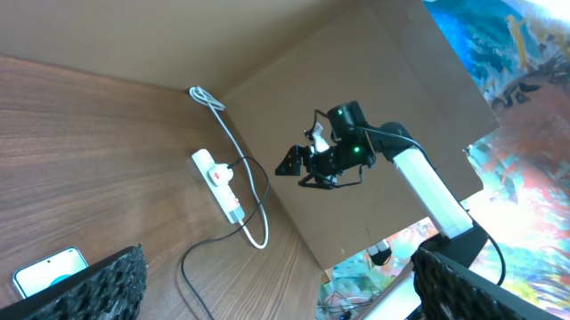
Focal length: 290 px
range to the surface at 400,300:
0.539 m
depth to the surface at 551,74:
2.243 m
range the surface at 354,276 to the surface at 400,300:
2.278 m
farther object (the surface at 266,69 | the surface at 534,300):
the surface at 534,300
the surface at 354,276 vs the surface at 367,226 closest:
the surface at 367,226
